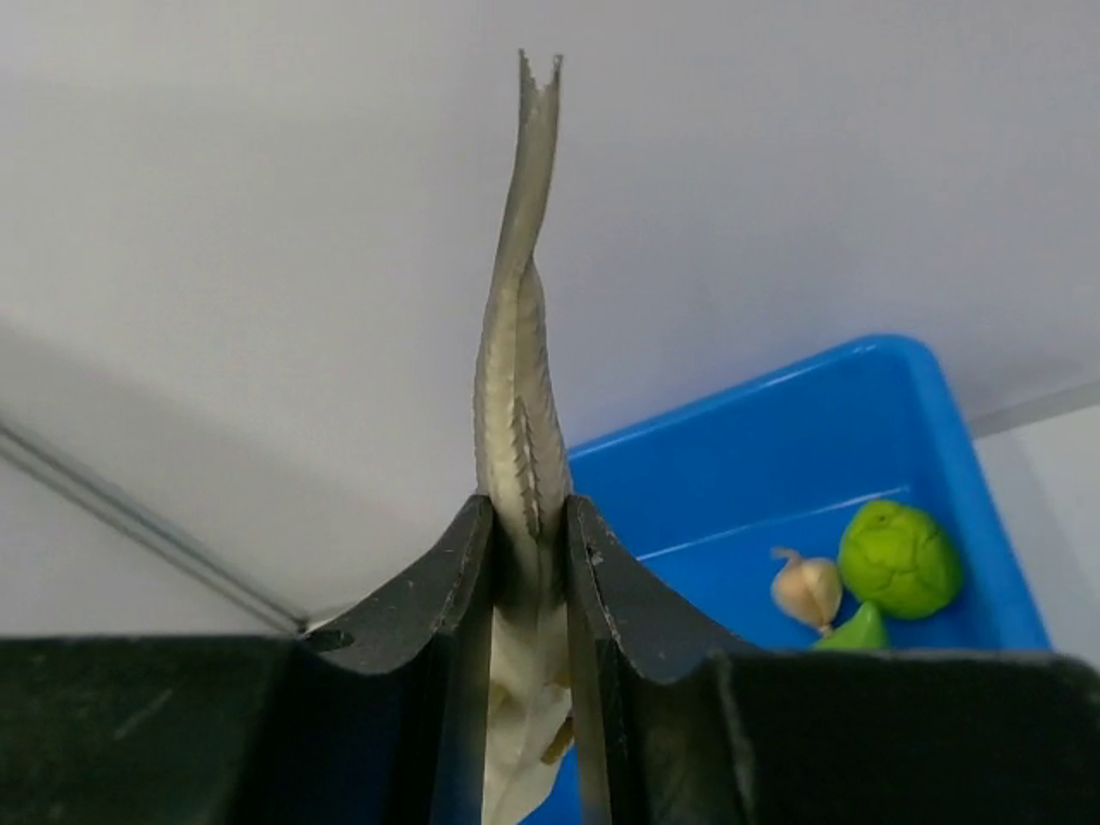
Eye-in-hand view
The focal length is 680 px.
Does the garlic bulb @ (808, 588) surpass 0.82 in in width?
yes
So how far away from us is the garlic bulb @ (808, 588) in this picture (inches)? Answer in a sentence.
The garlic bulb @ (808, 588) appears at a camera distance of 17.4 in.
